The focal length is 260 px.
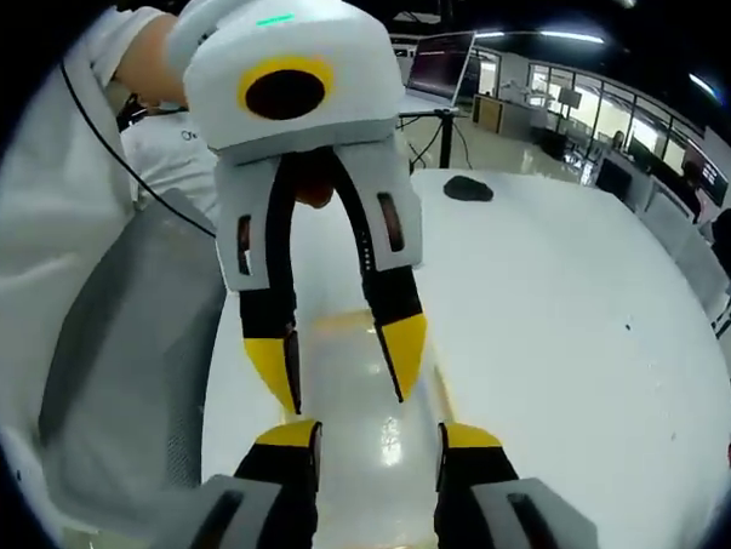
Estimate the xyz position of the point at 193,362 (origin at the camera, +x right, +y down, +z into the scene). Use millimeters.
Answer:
(-225, 108, 262)

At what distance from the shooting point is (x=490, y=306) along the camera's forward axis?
286mm

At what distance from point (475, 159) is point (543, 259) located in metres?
2.994

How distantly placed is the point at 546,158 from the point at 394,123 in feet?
15.475

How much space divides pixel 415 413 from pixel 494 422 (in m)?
0.079

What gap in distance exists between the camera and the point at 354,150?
0.358ft

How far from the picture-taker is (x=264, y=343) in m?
0.117

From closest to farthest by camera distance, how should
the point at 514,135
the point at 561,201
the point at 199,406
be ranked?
the point at 199,406 < the point at 561,201 < the point at 514,135

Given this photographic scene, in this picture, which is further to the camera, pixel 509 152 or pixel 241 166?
pixel 509 152

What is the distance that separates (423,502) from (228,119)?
27.9cm

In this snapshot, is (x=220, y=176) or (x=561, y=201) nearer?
(x=220, y=176)

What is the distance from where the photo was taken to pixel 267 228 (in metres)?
0.114

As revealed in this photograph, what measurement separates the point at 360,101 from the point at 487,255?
331 mm

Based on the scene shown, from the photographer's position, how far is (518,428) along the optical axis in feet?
0.593

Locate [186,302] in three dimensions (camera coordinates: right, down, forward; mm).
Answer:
(-248, 32, 288)

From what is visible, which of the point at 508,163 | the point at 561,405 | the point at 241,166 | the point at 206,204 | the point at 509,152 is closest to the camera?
the point at 241,166

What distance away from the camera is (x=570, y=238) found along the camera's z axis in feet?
1.256

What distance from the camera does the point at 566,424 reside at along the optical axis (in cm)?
16.9

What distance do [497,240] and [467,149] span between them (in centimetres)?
331.7

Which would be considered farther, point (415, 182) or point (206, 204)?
point (206, 204)

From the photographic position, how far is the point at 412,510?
14.1 centimetres

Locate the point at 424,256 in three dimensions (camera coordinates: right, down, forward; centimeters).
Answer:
(8.3, -2.6, 35.3)

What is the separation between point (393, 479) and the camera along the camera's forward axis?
164mm
